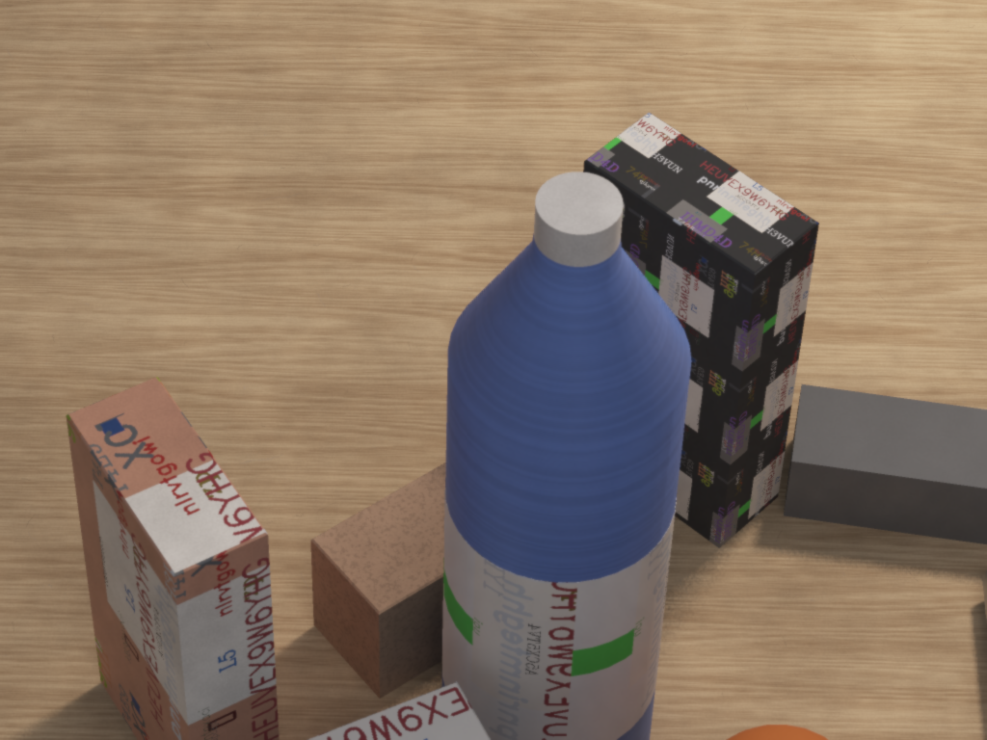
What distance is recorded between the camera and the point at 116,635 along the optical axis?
120.2 centimetres

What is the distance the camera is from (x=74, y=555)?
1307 mm

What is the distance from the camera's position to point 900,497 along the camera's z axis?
1308 mm

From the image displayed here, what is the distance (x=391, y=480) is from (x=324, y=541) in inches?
4.16

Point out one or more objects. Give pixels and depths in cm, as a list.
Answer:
- bottle (562, 480): 106.4 cm

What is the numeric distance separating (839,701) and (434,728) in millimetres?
206

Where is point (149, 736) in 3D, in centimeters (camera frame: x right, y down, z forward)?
(-14.0, 15.0, 122.0)

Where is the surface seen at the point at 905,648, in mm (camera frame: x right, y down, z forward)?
(177, 120, 1284)

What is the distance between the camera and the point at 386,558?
1.233m

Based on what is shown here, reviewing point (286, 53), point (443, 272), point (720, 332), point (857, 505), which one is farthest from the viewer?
point (286, 53)

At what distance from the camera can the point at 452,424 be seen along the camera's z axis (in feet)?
3.568

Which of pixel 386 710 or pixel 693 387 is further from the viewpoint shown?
pixel 693 387

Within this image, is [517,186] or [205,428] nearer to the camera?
[205,428]

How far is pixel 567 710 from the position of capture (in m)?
1.171

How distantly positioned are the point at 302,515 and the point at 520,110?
278 mm

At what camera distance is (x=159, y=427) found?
3.699 feet

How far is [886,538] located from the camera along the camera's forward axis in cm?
132.3

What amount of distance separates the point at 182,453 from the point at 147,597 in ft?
0.189
